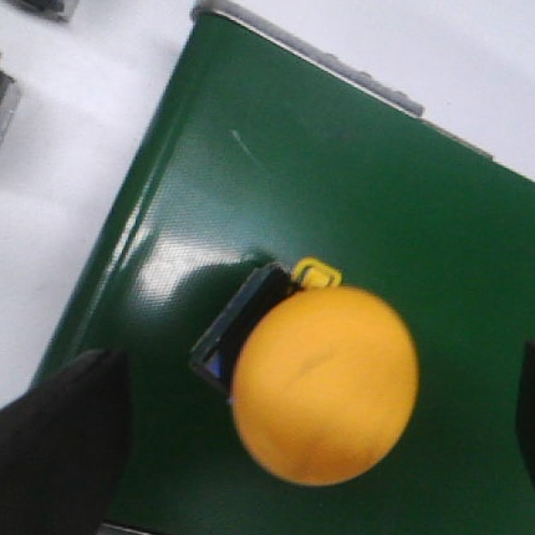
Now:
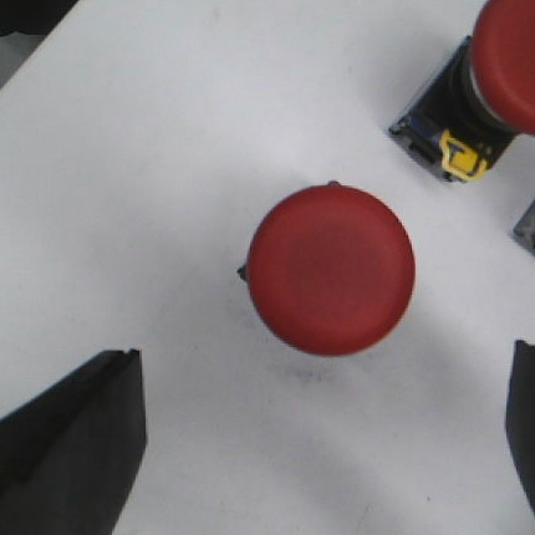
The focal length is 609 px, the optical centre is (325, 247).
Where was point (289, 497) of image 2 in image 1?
out of view
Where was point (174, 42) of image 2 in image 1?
out of view
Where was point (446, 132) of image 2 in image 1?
out of view
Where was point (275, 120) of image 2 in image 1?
out of view
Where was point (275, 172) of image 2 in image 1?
out of view
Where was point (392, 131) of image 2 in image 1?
out of view
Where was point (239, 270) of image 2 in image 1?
out of view
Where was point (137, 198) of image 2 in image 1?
out of view
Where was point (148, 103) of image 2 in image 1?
out of view
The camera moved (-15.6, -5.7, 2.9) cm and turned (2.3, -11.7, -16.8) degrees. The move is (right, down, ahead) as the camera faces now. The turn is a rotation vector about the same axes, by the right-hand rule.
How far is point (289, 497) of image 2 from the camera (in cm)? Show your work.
Same point in image 1: out of view, so can't triangulate
Depth ~ 21.0 cm
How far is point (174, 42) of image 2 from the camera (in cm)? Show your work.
Same point in image 1: out of view, so can't triangulate
Depth ~ 20.3 cm
